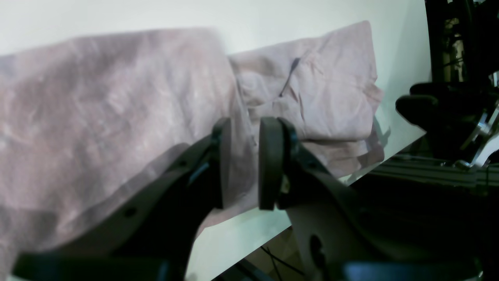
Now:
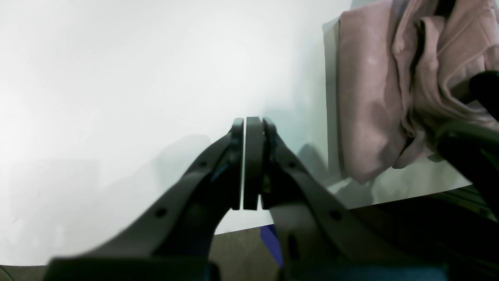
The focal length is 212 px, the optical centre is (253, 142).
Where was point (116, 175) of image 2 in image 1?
out of view
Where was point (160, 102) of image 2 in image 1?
out of view
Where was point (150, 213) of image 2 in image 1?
on the gripper
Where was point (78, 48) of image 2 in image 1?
out of view
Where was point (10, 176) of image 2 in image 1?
out of view
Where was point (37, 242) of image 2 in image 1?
out of view
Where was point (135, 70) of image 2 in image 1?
out of view
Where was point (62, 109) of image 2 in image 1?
out of view
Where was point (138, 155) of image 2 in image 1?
out of view
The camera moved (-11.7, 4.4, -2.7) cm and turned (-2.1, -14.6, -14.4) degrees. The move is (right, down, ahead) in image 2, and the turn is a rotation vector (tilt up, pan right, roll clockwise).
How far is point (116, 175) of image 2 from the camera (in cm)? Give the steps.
Same point in image 1: out of view, so can't triangulate
Estimated depth ~ 14.1 cm
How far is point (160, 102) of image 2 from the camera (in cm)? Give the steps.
Same point in image 1: out of view, so can't triangulate
Estimated depth ~ 14.3 cm
